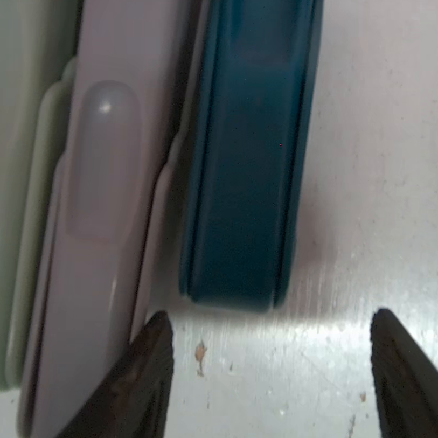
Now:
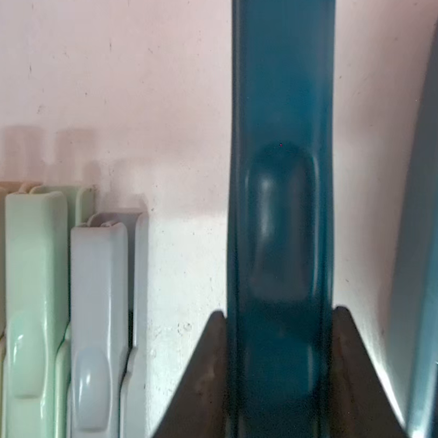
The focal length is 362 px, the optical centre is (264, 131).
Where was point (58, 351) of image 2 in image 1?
[47, 90]
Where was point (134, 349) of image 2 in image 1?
[180, 132]
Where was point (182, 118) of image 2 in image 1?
out of view
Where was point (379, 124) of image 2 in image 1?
out of view
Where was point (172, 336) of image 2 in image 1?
hidden
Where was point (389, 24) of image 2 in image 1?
out of view
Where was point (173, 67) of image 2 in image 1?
out of view
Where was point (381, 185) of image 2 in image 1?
out of view
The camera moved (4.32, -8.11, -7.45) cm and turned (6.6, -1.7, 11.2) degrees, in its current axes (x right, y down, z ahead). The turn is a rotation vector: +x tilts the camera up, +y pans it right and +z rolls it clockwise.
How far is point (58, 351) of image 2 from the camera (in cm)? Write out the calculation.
Same point in image 1: (47, 90)
Lens distortion: small, but non-square pixels can throw off triangulation
Depth by eye ≈ 15.9 cm
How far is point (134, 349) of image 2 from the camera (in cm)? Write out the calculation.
Same point in image 1: (180, 132)
Lens distortion: small, but non-square pixels can throw off triangulation
Depth by eye ≈ 17.2 cm
